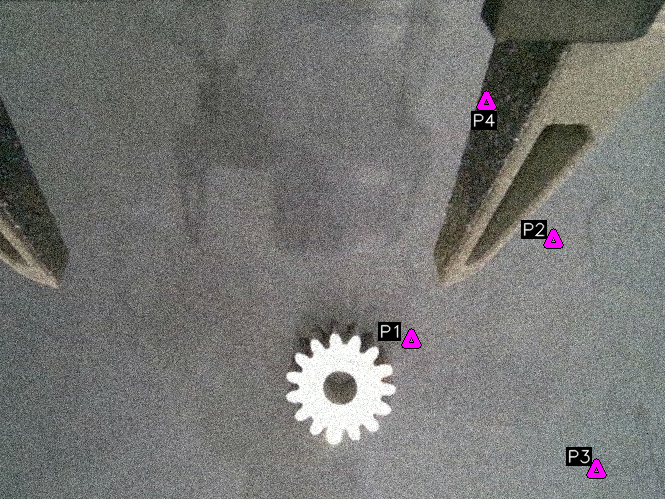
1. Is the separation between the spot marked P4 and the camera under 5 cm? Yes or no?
No
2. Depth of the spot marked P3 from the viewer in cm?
24.9 cm
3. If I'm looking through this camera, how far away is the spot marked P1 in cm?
25.0 cm
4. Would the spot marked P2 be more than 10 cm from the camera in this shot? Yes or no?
Yes
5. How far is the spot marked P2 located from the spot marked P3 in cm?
11.7 cm
